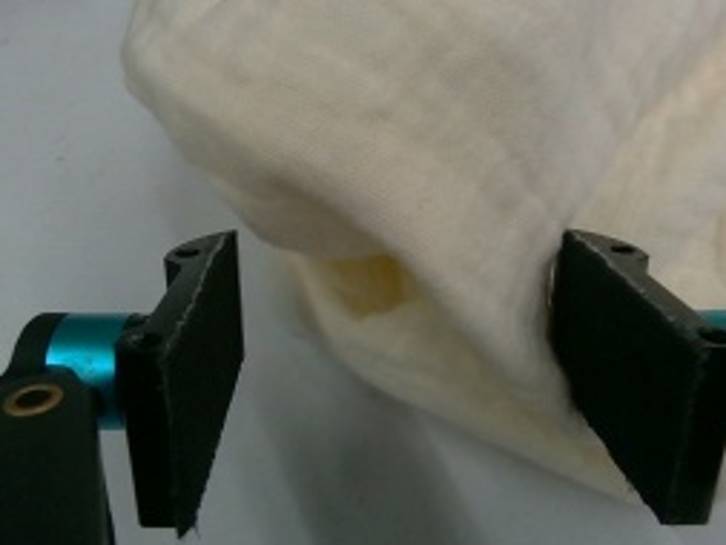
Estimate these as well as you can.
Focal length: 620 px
how far is the spot at pixel (592, 207) from the spot at pixel (434, 248) in real life
[centimeters] No need to be exact. Spell it out.
four centimetres
how far is the spot at pixel (322, 543) from the spot at pixel (698, 500) in real life
[centimeters] No need to be exact. Spell it out.
seven centimetres
how far is the spot at pixel (64, 242) from the spot at pixel (308, 477) in real life
[centimeters] No need to be exact. Spell it out.
nine centimetres
i need the depth for the spot at pixel (64, 242)
[centimeters] No need to be exact. Spell it out.
sixteen centimetres
Is it the case that the spot at pixel (202, 190) is closer to the camera than the spot at pixel (592, 207)? Write 1 for yes and 0 for no.
0
I'd like the distance from the camera to the spot at pixel (698, 500). [centimeters] No need to be exact. Spell it out.
seven centimetres
Which of the two, the spot at pixel (308, 477) or the spot at pixel (434, 248), is further from the camera?
the spot at pixel (308, 477)
Can you tell how far the spot at pixel (322, 543) is from the camera, in centimeters? No need to be exact. Spell it out.
twelve centimetres
